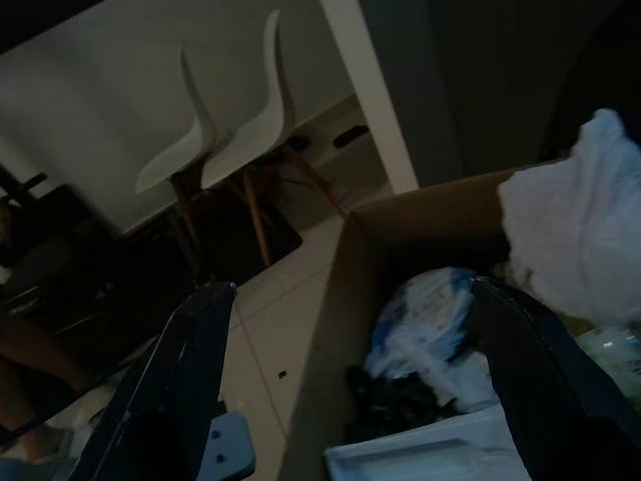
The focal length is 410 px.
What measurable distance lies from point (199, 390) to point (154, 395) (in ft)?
0.039

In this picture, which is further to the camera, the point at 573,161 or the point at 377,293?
the point at 377,293

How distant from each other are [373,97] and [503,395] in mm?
740

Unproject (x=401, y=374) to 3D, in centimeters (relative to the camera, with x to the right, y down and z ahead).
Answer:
(7.2, 12.4, 36.1)

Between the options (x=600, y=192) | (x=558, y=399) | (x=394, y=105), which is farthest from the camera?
(x=394, y=105)

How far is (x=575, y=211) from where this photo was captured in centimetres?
26.8

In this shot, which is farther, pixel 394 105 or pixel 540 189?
pixel 394 105

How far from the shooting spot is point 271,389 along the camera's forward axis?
990mm

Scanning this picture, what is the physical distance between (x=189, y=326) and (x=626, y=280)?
26.6 cm

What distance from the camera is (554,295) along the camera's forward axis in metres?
0.298

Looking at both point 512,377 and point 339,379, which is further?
point 339,379

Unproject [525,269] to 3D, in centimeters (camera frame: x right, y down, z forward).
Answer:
(16.3, 2.7, 32.1)

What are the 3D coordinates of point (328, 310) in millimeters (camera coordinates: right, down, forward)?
(8, 72, 392)

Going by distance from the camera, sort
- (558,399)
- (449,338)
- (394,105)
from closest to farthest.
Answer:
1. (558,399)
2. (449,338)
3. (394,105)

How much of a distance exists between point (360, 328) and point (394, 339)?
0.148 ft

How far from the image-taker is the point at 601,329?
26.3 cm

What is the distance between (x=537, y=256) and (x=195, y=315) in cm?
29.2

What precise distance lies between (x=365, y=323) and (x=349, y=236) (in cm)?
9.5

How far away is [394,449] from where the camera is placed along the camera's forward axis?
29.5 centimetres

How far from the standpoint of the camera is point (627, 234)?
237mm

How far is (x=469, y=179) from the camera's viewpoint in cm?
41.7

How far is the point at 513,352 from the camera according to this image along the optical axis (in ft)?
0.284

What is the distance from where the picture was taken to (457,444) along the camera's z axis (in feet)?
0.914
